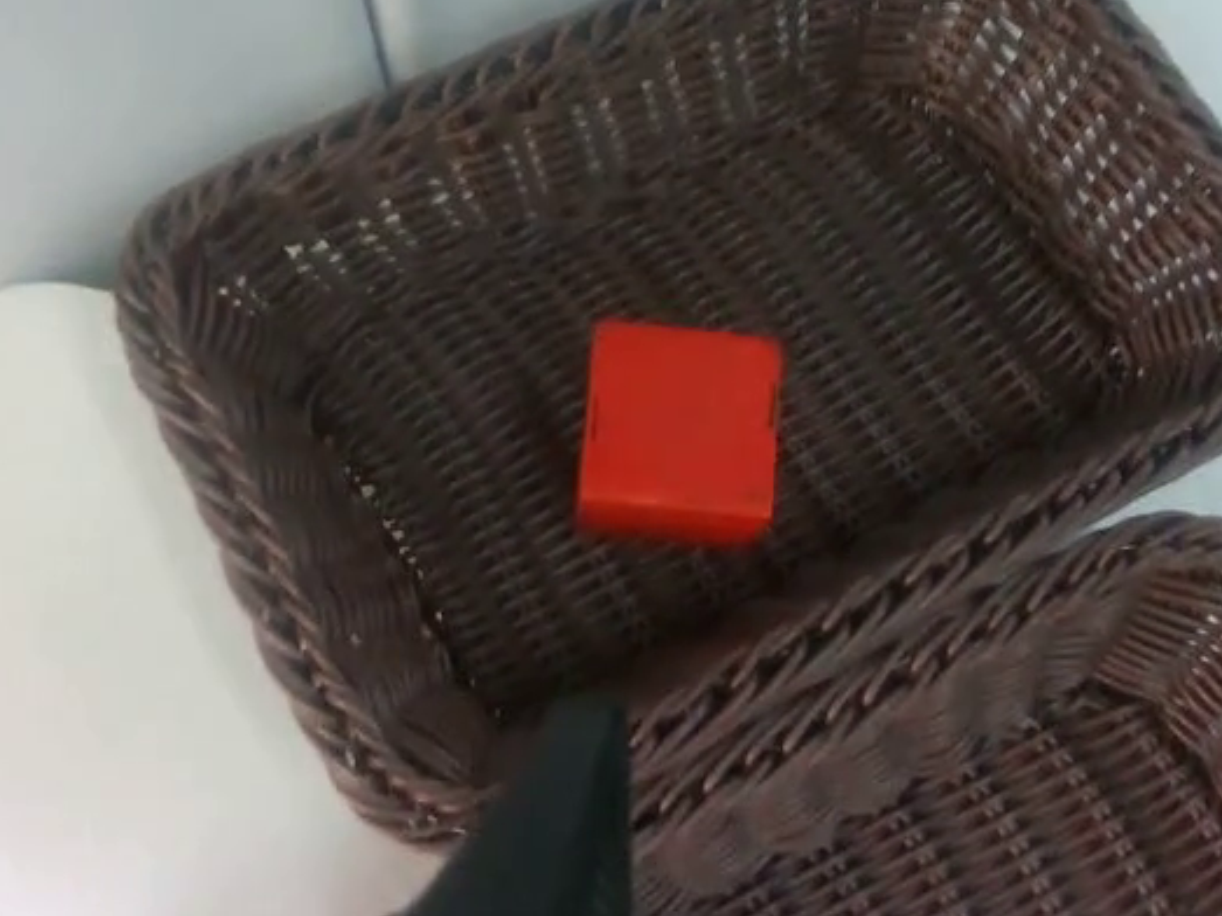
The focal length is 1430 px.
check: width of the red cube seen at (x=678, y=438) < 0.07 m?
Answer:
Yes.
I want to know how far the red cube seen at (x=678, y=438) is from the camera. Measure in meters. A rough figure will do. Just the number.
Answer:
0.37
